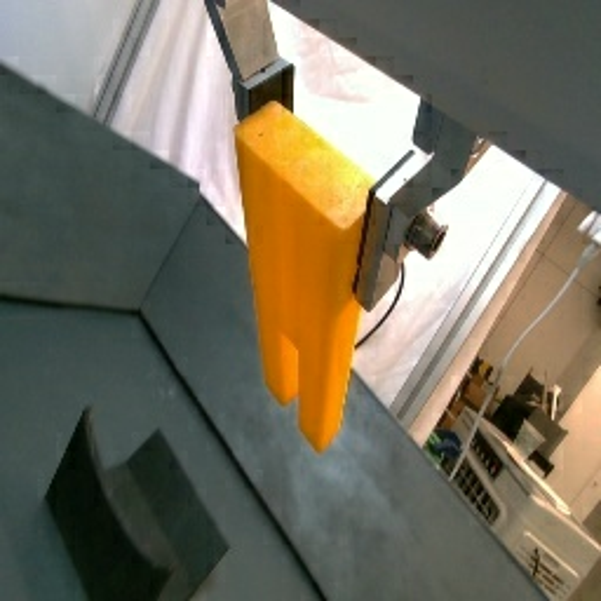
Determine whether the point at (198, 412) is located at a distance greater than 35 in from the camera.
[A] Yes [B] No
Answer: [B]
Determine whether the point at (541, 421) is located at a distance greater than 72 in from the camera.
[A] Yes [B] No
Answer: [A]
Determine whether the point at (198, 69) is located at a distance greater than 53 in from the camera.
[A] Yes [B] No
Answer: [B]
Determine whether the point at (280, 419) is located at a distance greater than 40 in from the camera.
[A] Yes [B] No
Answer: [B]
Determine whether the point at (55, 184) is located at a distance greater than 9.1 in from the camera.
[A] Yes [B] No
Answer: [A]
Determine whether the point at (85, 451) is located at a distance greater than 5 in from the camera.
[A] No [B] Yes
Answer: [B]
